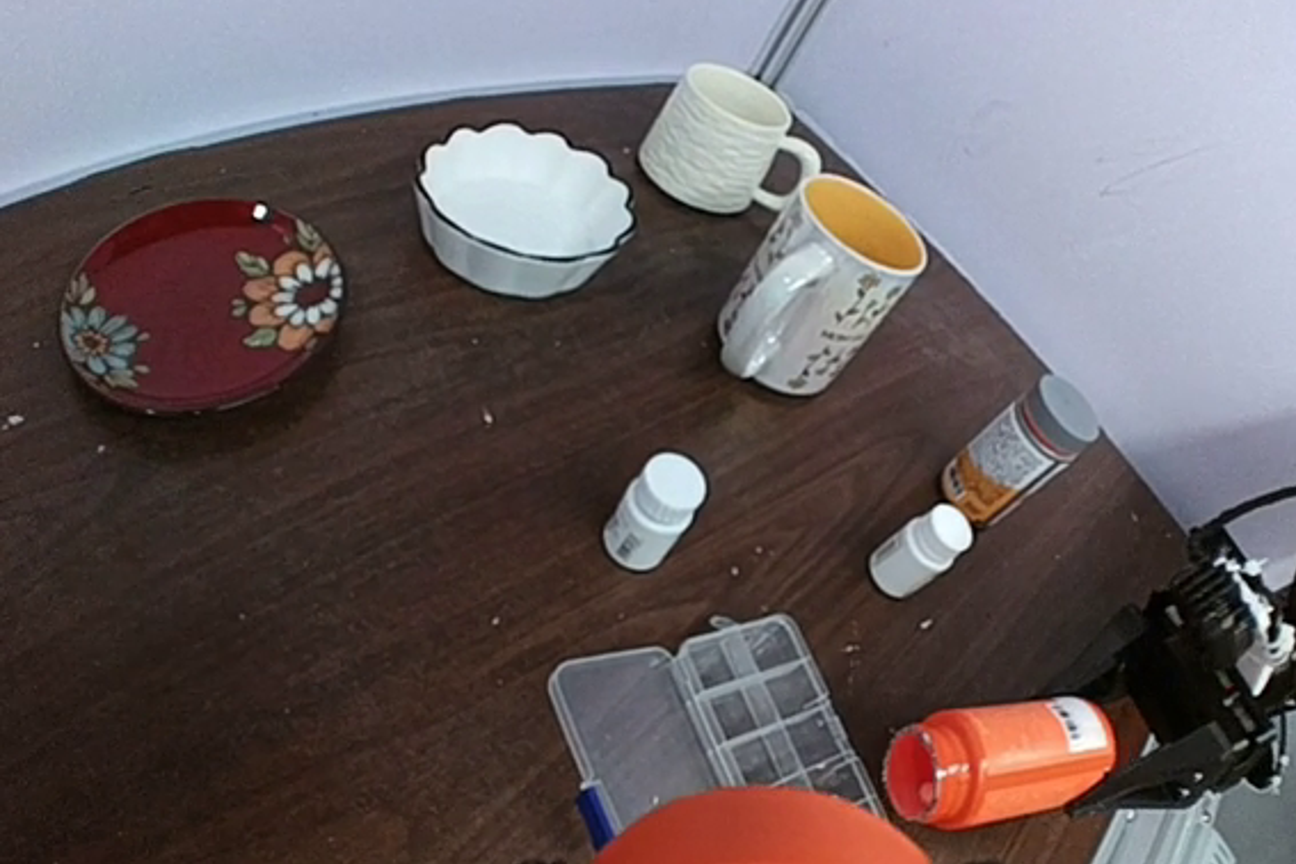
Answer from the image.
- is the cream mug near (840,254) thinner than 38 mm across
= Nope
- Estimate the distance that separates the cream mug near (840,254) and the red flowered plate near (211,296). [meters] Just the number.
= 0.342
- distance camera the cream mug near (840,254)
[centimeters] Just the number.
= 40.0
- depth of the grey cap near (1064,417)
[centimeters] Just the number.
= 43.6
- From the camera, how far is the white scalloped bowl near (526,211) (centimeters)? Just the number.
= 47.1
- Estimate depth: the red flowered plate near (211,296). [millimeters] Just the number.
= 329
